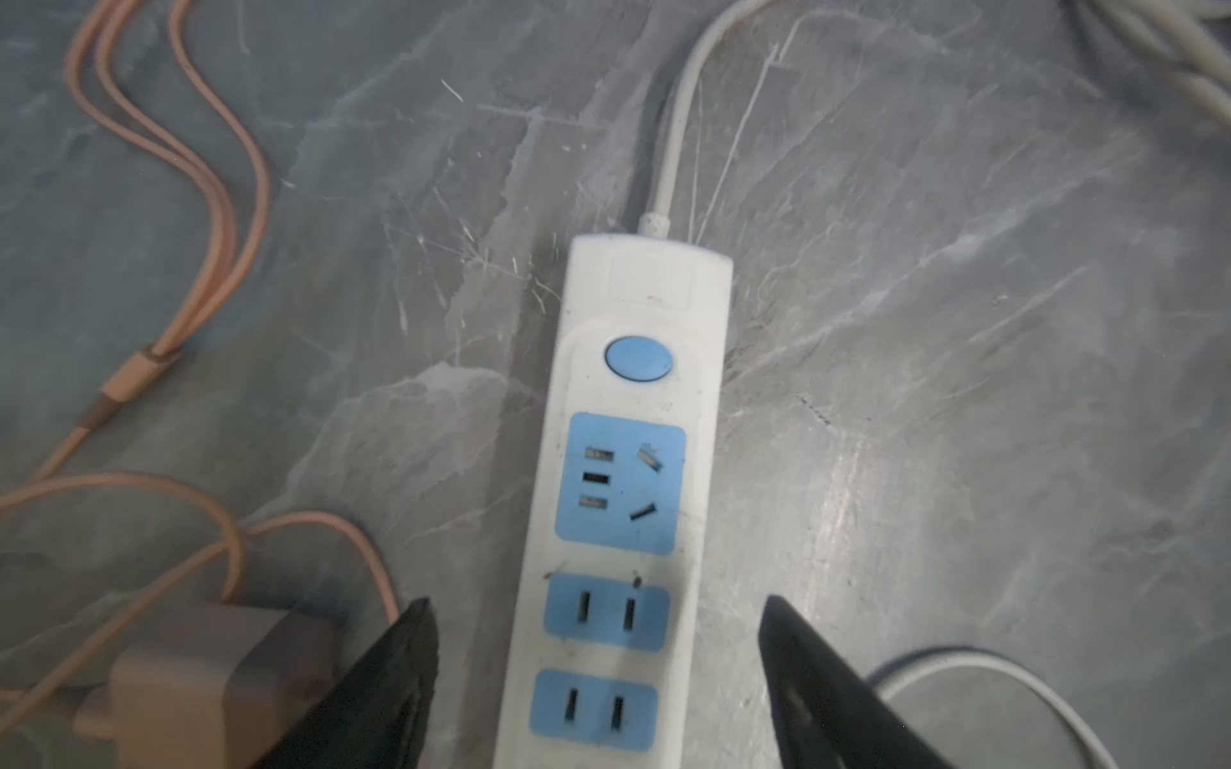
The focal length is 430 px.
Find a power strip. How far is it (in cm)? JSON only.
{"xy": [626, 526], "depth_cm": 12.3}
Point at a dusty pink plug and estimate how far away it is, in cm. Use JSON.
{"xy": [199, 671], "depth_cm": 11.4}
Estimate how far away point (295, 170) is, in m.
0.165
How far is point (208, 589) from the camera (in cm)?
14.8
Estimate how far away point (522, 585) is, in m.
0.122
